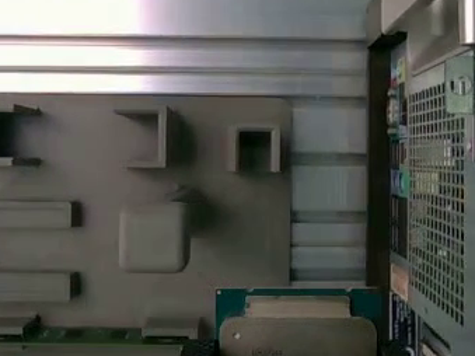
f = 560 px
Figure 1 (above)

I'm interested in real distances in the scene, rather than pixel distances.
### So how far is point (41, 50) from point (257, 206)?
About 18.4 centimetres.

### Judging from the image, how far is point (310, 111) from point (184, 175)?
About 9.7 centimetres.

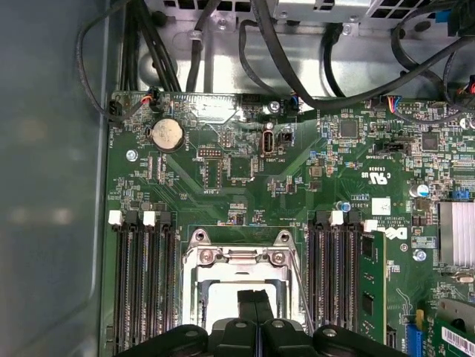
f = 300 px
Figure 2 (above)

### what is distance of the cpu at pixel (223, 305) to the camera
About 18.1 centimetres.

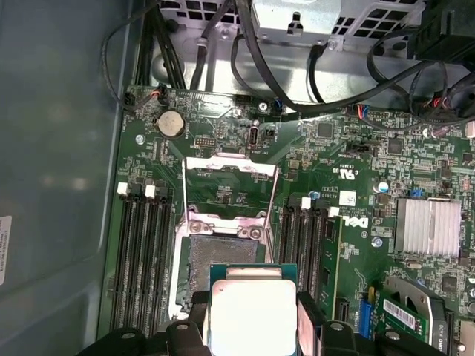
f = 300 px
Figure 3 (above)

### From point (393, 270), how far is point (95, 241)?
About 22.9 centimetres.

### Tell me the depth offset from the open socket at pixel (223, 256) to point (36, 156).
About -8.9 centimetres.

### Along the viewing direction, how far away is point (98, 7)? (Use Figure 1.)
About 38.4 centimetres.

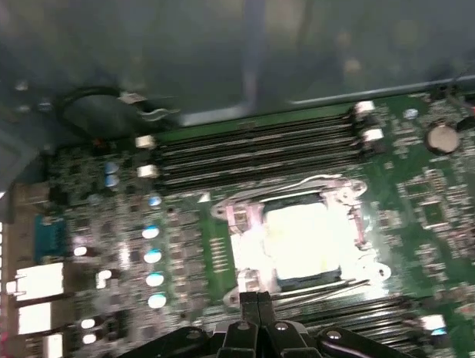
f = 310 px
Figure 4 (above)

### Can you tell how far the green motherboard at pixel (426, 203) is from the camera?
About 20.2 centimetres.

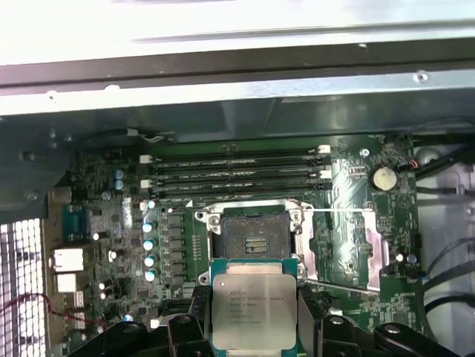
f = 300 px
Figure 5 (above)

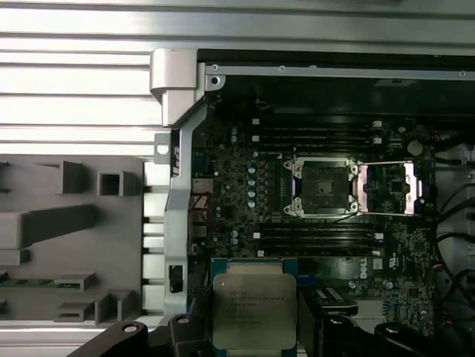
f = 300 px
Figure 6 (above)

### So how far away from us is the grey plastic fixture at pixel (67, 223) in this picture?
About 31.8 centimetres.

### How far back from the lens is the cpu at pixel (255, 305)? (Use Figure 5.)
About 14.8 centimetres.

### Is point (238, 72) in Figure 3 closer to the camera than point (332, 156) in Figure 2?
Nope.

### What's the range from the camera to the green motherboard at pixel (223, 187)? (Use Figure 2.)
About 19.6 centimetres.

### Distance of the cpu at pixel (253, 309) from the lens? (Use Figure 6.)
About 14.8 centimetres.

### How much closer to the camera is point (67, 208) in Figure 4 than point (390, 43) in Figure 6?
18.8 centimetres.

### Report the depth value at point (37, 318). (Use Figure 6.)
About 36.9 centimetres.

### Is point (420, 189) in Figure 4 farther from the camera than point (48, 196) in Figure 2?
Yep.

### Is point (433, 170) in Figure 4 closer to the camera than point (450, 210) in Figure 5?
Yep.

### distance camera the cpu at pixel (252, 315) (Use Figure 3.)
About 14.3 centimetres.

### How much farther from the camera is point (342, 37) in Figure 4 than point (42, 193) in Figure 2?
2.6 centimetres.

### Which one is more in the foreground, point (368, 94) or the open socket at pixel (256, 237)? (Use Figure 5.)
Point (368, 94).

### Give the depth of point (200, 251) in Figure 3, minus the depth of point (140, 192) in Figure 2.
3.4 centimetres.

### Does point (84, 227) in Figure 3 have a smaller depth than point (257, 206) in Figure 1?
Yep.

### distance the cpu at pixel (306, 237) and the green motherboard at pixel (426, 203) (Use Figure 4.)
About 8.7 centimetres.

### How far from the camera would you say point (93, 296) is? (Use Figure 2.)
About 18.1 centimetres.

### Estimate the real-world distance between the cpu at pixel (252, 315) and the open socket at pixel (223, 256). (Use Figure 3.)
About 8.7 centimetres.

